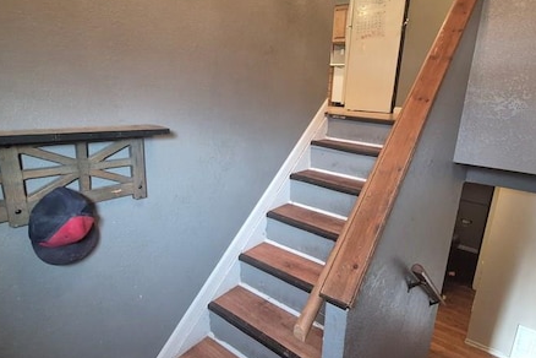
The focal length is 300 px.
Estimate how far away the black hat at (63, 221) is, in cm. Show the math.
Endpoints: (63, 186), (63, 265)
True size ~ 25.9 cm
Size in pixels = 265 - 186 = 79 px
Distance from the camera = focal length * true size / size in pixels = 300 * 25.9 / 79 = 98.4 cm
